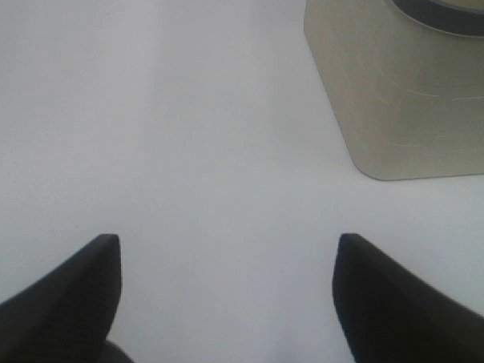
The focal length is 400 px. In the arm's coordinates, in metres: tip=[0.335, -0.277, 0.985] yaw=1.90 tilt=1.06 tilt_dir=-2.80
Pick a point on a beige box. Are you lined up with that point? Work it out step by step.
Beige box: pixel (388, 85)
Where the gripper would land if lowered straight down: below the picture
Error right in the picture ≈ 0.138 m
Error up in the picture ≈ 0.211 m
Picture right, in the arm's axes = (cos(yaw), sin(yaw)) = (cos(1.90), sin(1.90)) = (-0.323, 0.946)
Picture up, in the arm's axes = (-sin(yaw), cos(yaw)) = (-0.946, -0.323)
Move = error right · picture right + error up · picture up = 0.138 · (-0.323, 0.946) + 0.211 · (-0.946, -0.323) = (-0.244, 0.062) m
Target = tip + move = (0.335, -0.277) + (-0.244, 0.062) = (0.091, -0.215) m
Length of the move = √((-0.244)² + 0.062²) = 0.252 m
Lined up (within 0.02 m)? 0.252 ≥ 0.02, so no
